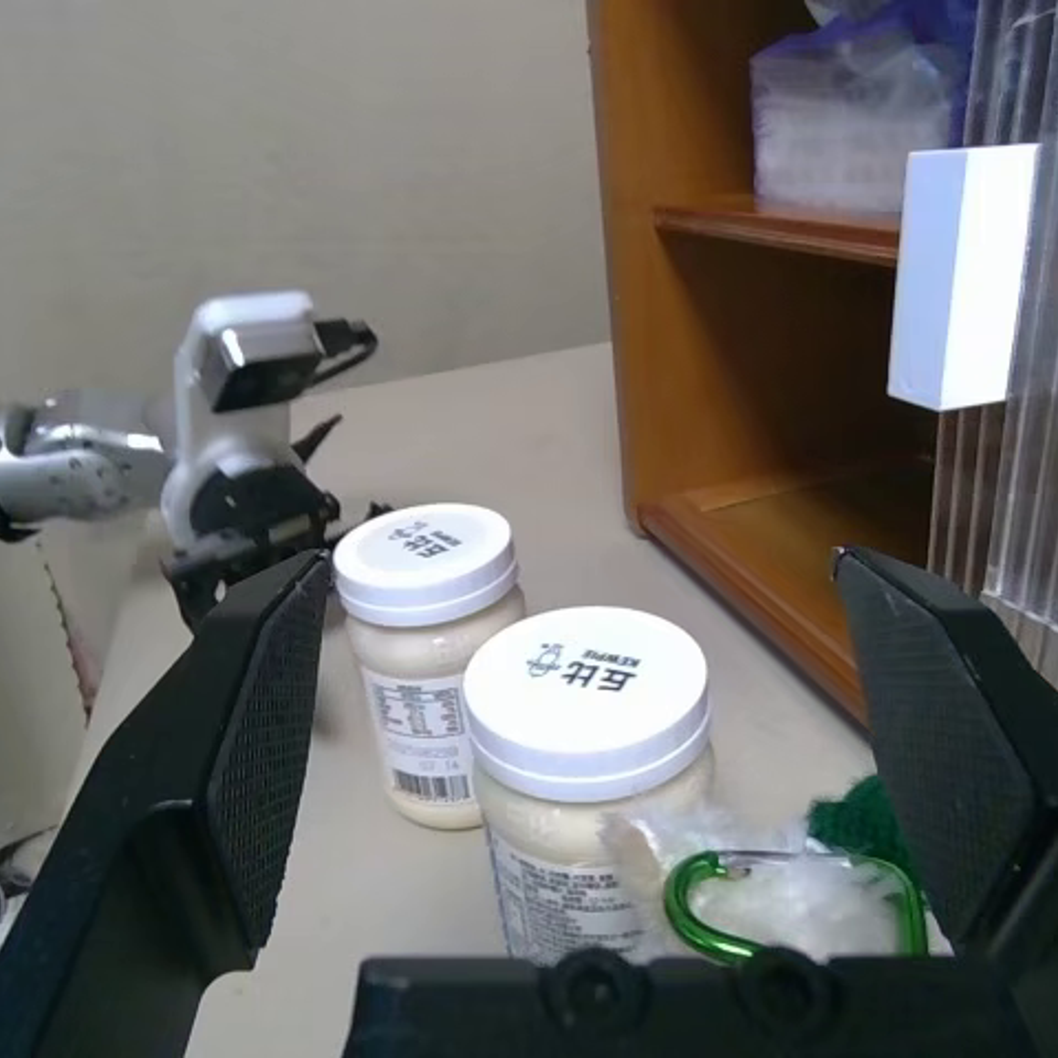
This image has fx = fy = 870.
Q: The door handle at 959,274: how long? Answer in inches.
A: 2
Q: Give the depth of the door handle at 959,274 relative to the camera. Answer in inches.
A: 7
